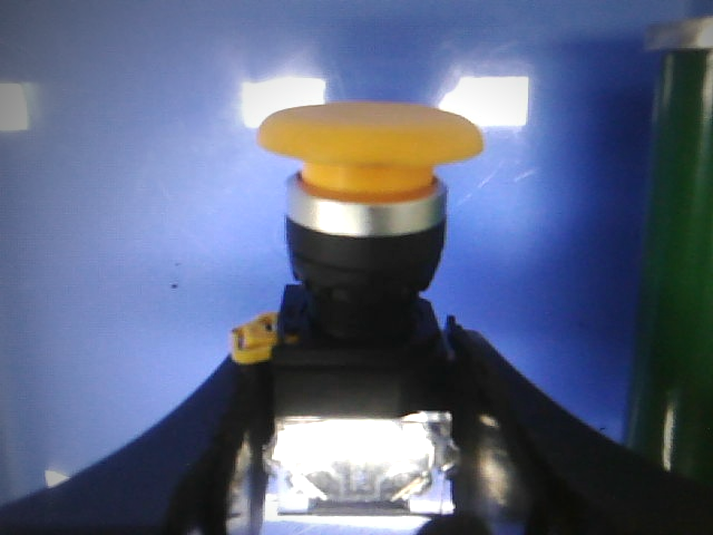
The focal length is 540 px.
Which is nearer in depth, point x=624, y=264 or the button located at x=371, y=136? The button located at x=371, y=136.
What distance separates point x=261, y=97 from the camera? ~160 mm.
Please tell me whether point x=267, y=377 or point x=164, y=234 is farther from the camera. Point x=164, y=234.
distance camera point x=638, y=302 ~119 mm.
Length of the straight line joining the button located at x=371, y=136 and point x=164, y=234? ~107 mm.
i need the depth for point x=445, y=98 ~155 mm.
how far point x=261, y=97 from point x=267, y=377 ~89 mm.
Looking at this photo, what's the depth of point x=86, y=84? ~164 mm.
